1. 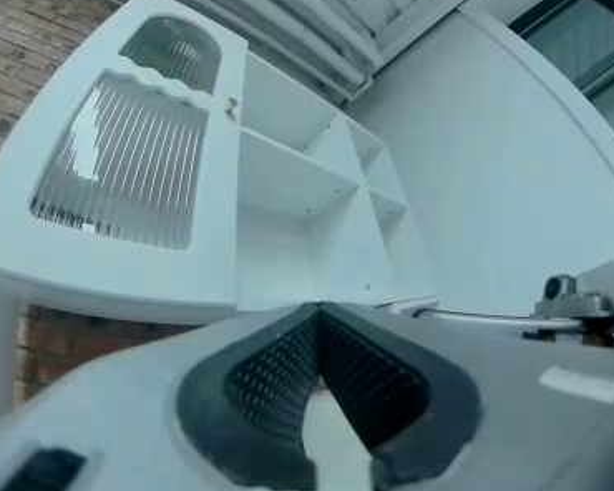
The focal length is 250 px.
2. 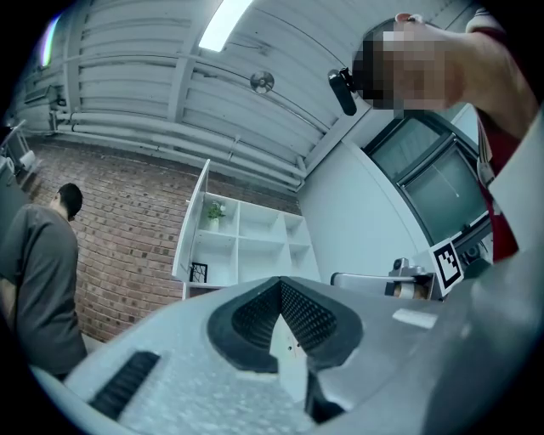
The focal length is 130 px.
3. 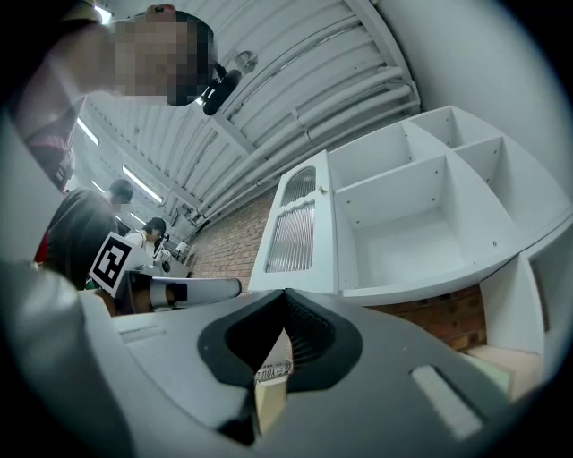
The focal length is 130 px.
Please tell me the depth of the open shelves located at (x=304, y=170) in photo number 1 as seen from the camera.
0.580 meters
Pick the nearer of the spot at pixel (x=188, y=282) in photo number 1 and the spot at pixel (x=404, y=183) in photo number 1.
the spot at pixel (x=188, y=282) in photo number 1
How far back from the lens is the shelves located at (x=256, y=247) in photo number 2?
1.058 meters
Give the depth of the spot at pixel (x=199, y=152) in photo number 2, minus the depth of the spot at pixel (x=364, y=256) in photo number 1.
0.566 meters
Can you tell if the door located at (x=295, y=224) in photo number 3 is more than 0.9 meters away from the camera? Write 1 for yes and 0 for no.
0
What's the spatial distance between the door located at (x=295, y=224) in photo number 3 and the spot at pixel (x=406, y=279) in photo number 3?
0.440 meters
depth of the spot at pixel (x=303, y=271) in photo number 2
1.142 meters
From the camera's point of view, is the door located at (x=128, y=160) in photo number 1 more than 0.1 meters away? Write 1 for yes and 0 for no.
1
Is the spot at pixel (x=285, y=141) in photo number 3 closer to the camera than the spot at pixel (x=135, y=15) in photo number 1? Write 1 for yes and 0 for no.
0
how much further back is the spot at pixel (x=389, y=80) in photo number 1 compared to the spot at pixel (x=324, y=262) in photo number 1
0.622 meters
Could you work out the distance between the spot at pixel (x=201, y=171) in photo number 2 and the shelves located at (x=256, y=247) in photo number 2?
1.125 meters
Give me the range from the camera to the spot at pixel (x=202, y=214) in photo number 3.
2.387 meters
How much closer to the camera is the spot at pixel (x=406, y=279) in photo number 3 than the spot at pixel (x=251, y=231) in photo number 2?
0.844 meters
